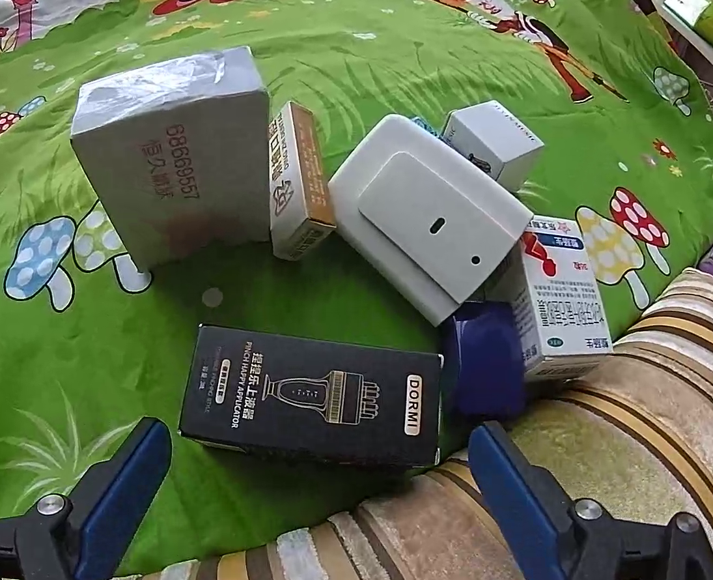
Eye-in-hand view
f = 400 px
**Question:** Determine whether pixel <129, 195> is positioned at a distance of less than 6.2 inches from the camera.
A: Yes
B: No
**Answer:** A

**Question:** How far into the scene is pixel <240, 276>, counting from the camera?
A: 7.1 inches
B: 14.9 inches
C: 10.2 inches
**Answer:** A

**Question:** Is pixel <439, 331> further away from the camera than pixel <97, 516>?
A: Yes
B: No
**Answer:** A

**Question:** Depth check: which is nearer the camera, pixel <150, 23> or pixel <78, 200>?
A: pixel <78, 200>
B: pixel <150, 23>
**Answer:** A

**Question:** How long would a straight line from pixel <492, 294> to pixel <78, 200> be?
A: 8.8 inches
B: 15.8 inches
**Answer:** A

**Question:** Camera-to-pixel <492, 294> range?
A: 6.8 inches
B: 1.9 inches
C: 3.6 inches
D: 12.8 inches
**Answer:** A

